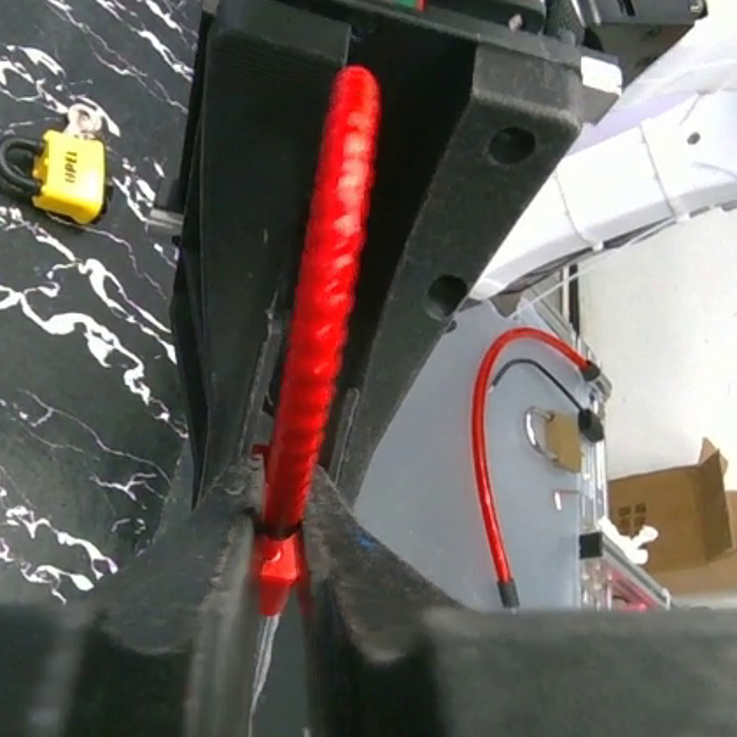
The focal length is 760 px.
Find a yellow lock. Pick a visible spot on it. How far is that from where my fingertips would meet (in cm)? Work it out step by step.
Where the fingertips would meet: pixel (275, 474), depth ≈ 14.9 cm
Yellow lock: pixel (70, 158), depth ≈ 45.3 cm
Ahead = object depth − fingertip depth = 45.3 − 14.9 = 30.4 cm
Right of the fingertips ≈ -12.7 cm
Down from the fingertips ≈ -15.3 cm
Straight-line distance = √(ahead² + right² + down²) = √(30.4² + (-12.7)² + (-15.3)²) = 36.3 cm
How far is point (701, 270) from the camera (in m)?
2.817
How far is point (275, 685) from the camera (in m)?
0.484
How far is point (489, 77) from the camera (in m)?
0.125
